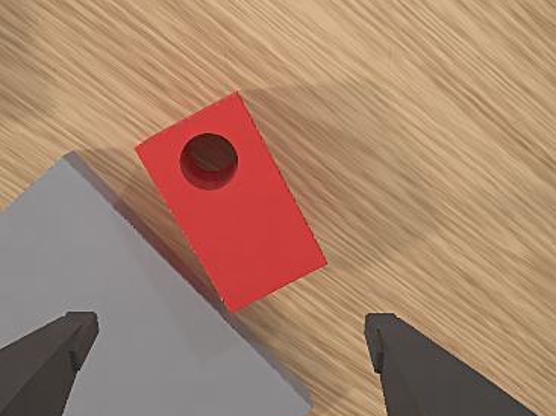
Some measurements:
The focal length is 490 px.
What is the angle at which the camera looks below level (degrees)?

74

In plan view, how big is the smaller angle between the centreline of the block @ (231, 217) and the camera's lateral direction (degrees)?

63

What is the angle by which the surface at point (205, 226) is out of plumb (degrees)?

90

